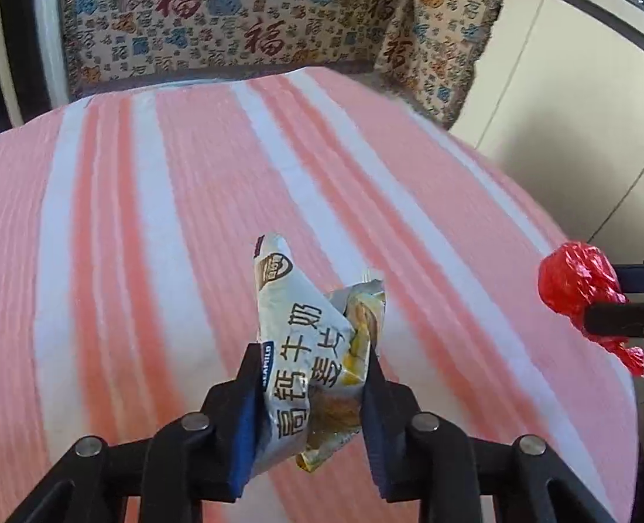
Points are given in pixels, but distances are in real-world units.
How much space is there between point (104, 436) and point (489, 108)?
1.033 metres

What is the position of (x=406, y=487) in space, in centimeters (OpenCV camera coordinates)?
(1.8, 4.7, 6.4)

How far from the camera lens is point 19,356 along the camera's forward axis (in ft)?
0.487

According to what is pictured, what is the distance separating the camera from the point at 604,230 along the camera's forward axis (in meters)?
0.641

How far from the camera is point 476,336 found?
228 mm

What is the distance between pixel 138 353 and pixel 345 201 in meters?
0.190

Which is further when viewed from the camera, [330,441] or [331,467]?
[331,467]

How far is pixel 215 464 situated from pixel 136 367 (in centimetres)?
12.8

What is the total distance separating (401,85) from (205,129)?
94.4 centimetres

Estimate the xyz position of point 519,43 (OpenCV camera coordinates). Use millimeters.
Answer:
(500, -540, 680)

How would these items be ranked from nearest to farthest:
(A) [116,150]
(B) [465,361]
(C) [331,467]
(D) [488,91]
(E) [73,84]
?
(C) [331,467] < (B) [465,361] < (A) [116,150] < (E) [73,84] < (D) [488,91]

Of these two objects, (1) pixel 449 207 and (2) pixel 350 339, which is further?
(1) pixel 449 207

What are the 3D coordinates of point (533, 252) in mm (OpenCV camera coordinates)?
(198, -8, 296)

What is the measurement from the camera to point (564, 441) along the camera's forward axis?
0.185m

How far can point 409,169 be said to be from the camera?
1.085 feet

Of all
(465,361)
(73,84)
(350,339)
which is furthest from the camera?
(73,84)

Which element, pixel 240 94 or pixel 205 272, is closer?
pixel 205 272

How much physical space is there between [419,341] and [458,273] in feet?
0.245

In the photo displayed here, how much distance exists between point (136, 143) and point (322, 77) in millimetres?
252

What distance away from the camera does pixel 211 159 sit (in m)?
0.283

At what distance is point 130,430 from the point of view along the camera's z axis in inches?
5.79

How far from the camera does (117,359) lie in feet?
0.552

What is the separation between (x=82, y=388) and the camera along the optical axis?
15.2 cm
